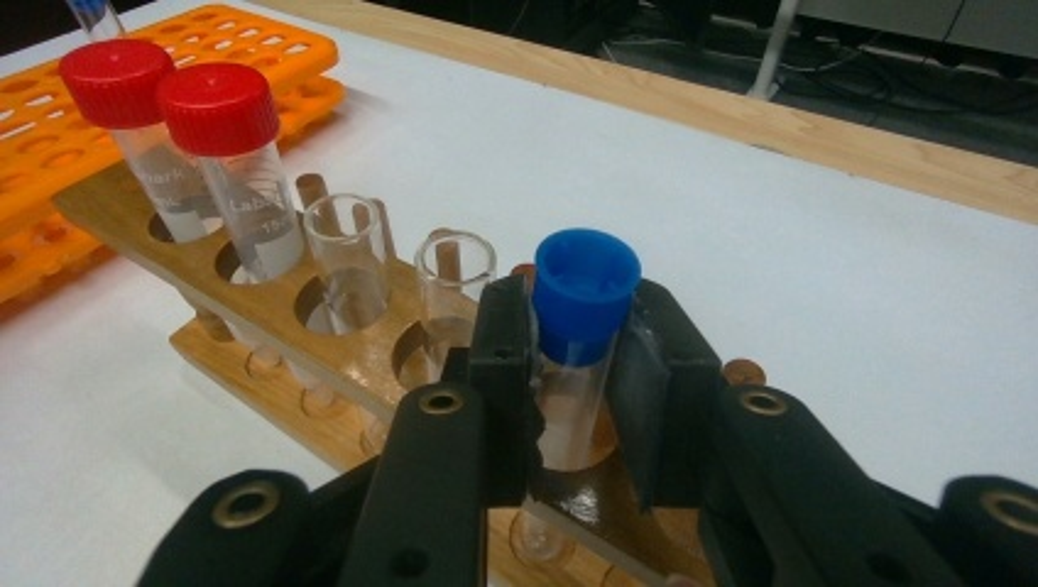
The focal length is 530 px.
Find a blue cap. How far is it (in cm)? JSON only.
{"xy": [588, 267], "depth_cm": 7.7}
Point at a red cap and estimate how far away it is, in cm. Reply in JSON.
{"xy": [214, 96], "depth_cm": 10.1}
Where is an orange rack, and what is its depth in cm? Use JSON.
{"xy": [55, 150], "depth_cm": 24.1}
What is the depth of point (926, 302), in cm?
23.3
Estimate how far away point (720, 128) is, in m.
0.366
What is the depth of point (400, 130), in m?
0.334
